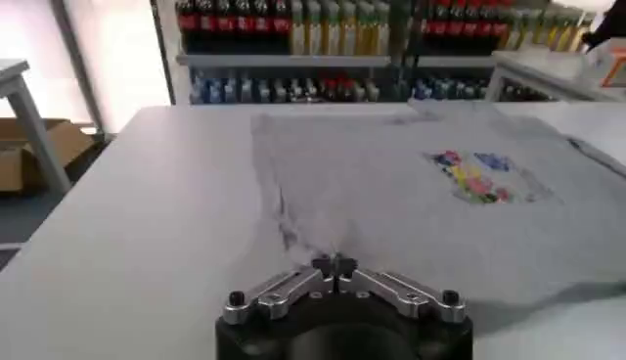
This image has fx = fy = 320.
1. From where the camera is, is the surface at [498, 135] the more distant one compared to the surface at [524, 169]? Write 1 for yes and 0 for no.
1
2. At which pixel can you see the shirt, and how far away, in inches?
[411, 197], 17.0 inches
